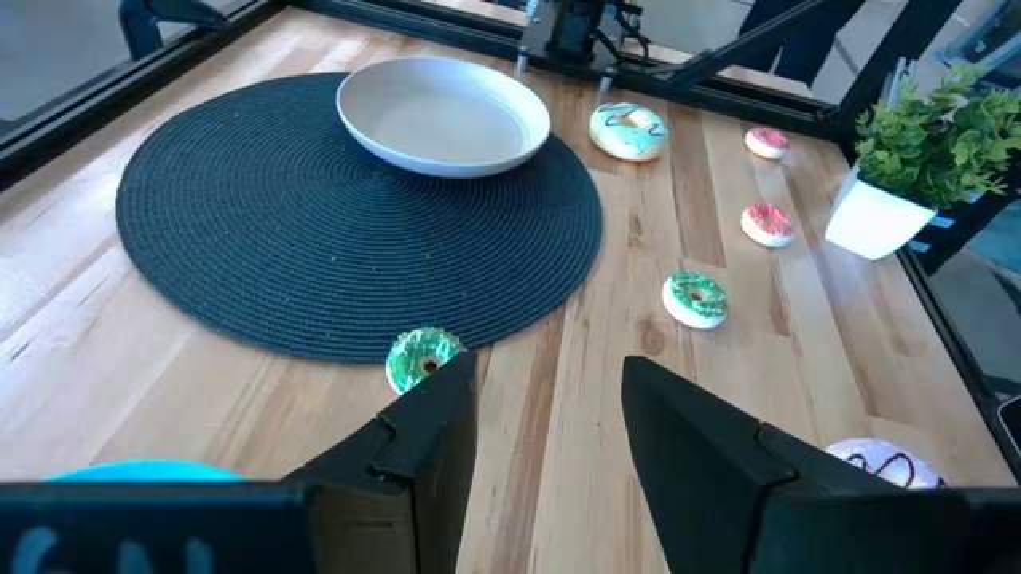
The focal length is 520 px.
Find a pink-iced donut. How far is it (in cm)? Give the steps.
Location: (768, 225)
Endpoints: (742, 212), (792, 237)
Size in pixels = √((792 - 742)² + (237 - 212)²) = 56 px
True size ≈ 5.0 cm
Distance from the camera = focal length × true size / size in pixels = 520 × 5.0 / 56 = 46.4 cm
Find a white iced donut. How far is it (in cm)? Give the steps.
Location: (629, 133)
Endpoints: (591, 131), (667, 131)
Size in pixels = 667 - 591 = 76 px
True size ≈ 8.1 cm
Distance from the camera = focal length × true size / size in pixels = 520 × 8.1 / 76 = 55.4 cm
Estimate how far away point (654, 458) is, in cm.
9.0
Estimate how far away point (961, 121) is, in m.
0.407
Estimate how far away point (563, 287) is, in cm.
39.4
